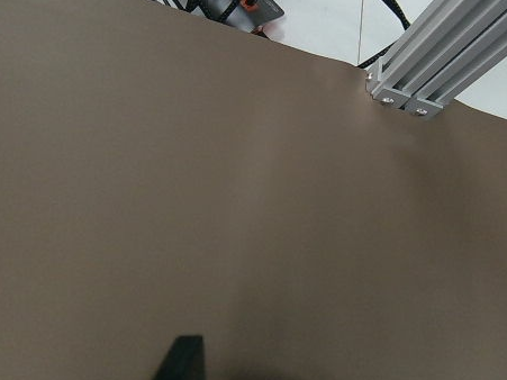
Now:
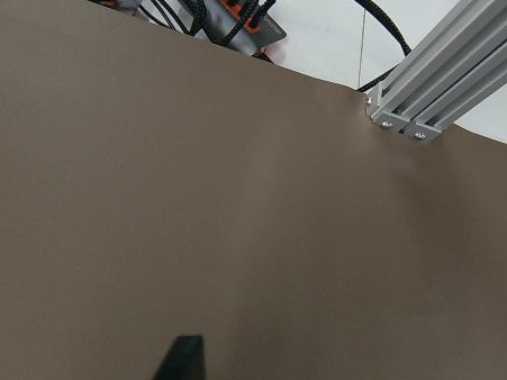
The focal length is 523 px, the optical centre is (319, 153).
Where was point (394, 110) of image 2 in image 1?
[394, 86]
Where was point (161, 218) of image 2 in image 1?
[161, 197]
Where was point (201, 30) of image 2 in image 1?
[198, 8]
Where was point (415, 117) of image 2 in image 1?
[416, 92]
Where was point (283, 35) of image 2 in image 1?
[281, 13]
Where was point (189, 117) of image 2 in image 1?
[187, 95]
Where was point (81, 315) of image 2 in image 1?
[83, 294]
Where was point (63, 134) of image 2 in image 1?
[60, 113]
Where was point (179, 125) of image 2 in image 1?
[177, 103]
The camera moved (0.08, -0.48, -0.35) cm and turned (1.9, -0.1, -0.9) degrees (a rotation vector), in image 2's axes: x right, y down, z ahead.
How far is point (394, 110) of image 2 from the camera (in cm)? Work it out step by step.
Match in image 1: (394, 86)
Lens distortion: small
Corrected for the turn = (394, 86) rotated by (-1.9, 0.1, 0.9) degrees = (396, 105)
Disparity in y = 105 - 110 = -5 px, too small to triangulate
Depth: about 44.6 cm
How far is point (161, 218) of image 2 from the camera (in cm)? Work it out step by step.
Match in image 1: (161, 197)
Lens distortion: small
Corrected for the turn = (161, 197) rotated by (-1.9, 0.1, 0.9) degrees = (161, 212)
Disparity in y = 212 - 218 = -6 px, too small to triangulate
Depth: about 35.0 cm
